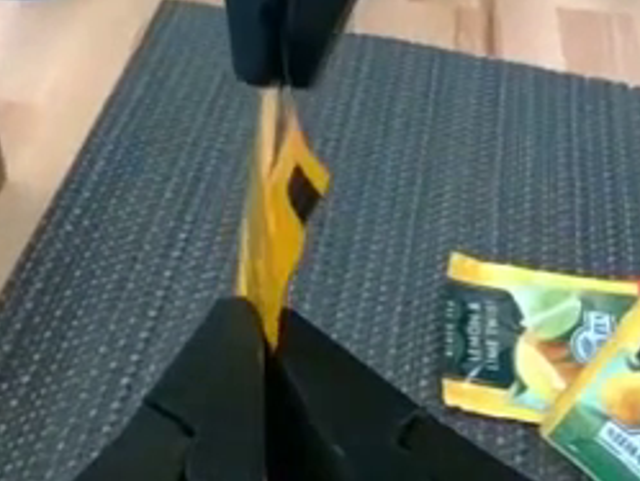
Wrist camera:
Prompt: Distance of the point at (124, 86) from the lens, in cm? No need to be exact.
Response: Its depth is about 41 cm.

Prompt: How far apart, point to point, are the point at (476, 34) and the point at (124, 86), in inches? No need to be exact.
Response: It's about 8 in.

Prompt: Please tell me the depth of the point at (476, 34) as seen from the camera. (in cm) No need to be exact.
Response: That's 48 cm.

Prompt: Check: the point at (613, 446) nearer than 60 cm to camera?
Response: Yes.

